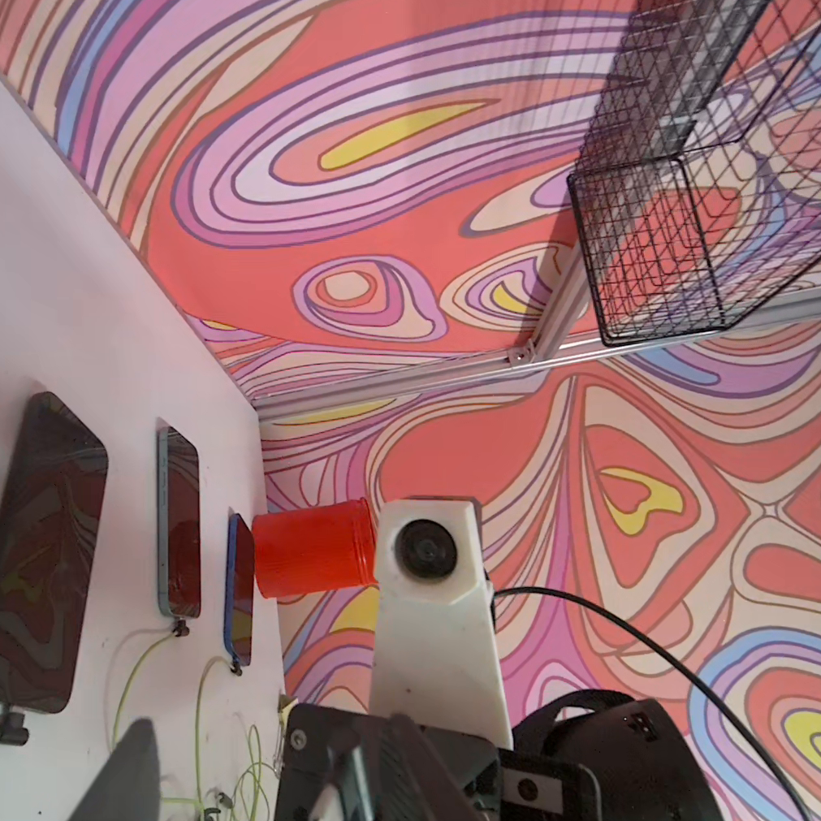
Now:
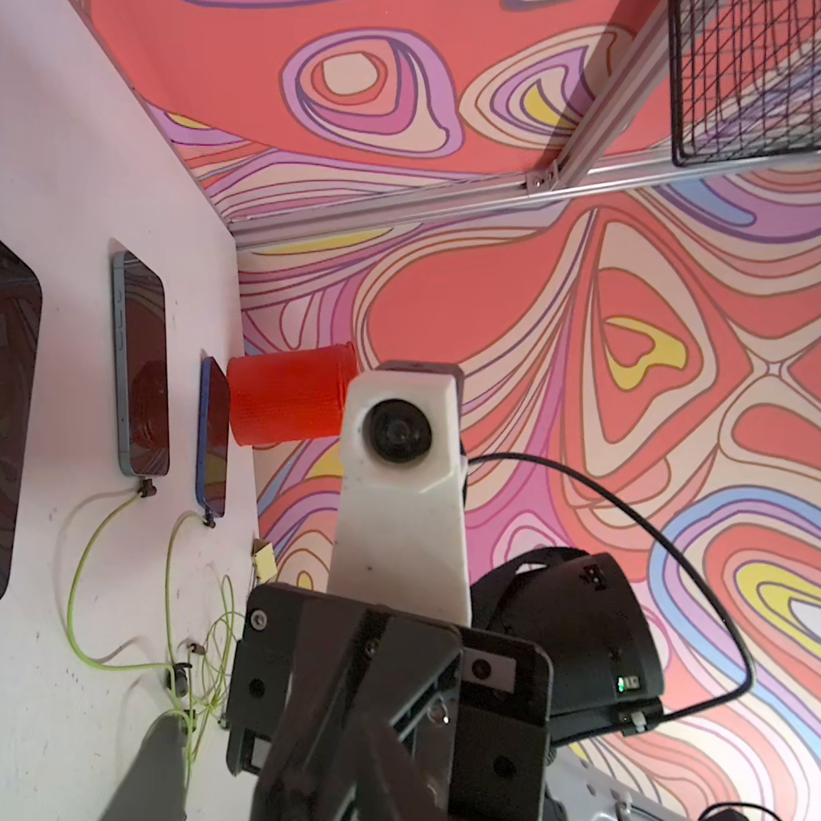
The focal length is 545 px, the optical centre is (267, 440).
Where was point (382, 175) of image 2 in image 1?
[382, 356]
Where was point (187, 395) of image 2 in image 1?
[216, 549]
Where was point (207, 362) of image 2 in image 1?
[234, 518]
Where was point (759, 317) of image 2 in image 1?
[744, 464]
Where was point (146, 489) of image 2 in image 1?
[181, 629]
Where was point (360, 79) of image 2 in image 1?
[356, 289]
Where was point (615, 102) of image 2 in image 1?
[569, 294]
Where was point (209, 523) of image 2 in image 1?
[236, 670]
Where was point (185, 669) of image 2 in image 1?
[214, 817]
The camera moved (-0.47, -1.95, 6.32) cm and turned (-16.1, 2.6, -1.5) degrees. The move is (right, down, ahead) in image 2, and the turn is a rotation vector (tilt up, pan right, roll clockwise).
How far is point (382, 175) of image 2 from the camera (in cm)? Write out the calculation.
Same point in image 1: (382, 356)
Lens distortion: small, but non-square pixels can throw off triangulation
Depth ~ 69.8 cm
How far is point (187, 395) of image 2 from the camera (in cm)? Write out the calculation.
Same point in image 1: (216, 549)
Lens distortion: small
With the camera's turn undone = (216, 549) rotated by (16.1, -2.6, 1.5) degrees = (191, 393)
Shift in x = 191 - 187 = 4 px, too small to triangulate
Depth ~ 50.5 cm
